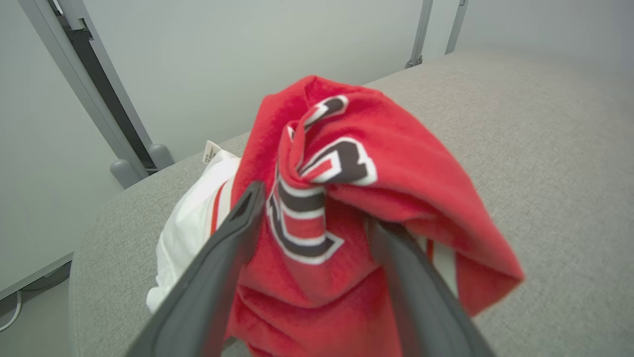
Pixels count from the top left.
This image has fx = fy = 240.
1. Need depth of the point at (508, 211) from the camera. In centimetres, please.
21.6
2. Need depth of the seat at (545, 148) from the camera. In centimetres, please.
27.8
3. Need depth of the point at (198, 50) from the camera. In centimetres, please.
50.0
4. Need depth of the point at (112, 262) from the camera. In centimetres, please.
22.5
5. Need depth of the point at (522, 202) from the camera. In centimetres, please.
22.3
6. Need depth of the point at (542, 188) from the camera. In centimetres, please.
23.3
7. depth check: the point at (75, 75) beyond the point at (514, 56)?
no
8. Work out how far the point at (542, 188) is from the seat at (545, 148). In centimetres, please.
7.9
